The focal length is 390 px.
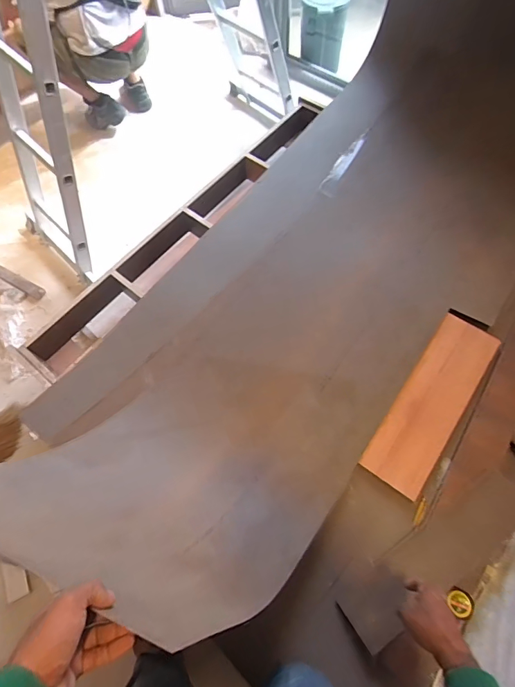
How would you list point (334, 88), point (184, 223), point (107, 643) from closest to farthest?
1. point (107, 643)
2. point (184, 223)
3. point (334, 88)

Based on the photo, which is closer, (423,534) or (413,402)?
(423,534)

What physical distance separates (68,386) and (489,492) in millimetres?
1137

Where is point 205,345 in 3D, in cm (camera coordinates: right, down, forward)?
(-15.5, 0.7, 116.4)

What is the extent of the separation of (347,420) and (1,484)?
78.1cm

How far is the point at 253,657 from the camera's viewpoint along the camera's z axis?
2.698 feet

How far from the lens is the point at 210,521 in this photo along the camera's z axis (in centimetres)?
89.8

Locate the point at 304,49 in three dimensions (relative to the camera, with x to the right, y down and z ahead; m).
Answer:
(0.268, -1.683, 2.220)

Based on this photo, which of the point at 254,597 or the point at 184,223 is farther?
the point at 184,223

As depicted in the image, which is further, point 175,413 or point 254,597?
point 175,413

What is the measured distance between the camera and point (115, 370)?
3.810 feet

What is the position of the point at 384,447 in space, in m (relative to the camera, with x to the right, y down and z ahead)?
(0.330, 0.270, 1.006)

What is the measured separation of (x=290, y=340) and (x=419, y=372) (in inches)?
14.61

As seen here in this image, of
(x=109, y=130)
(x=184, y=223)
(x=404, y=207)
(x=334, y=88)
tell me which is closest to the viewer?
(x=404, y=207)

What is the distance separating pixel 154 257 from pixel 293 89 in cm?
118.7

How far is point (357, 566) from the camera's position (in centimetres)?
91.3

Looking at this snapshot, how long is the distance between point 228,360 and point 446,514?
2.222 feet

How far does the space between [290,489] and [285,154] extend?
133.4cm

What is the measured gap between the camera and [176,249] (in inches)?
59.90

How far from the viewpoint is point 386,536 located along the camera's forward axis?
3.070ft

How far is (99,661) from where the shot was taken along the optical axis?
1.325ft

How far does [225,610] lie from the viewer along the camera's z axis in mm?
582

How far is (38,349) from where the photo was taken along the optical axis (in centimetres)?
127.7
